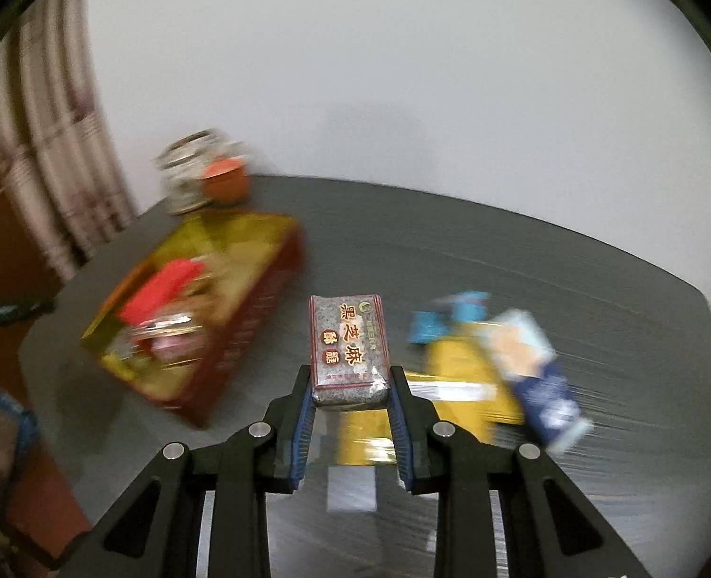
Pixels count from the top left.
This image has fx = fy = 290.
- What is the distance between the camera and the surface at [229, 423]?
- 20.6 cm
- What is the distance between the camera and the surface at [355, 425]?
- 18.8 cm
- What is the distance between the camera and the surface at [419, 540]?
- 13.8 cm
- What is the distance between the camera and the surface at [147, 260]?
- 29.4 cm
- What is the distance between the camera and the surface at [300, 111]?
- 44.1 cm
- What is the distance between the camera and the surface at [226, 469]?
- 5.7 cm
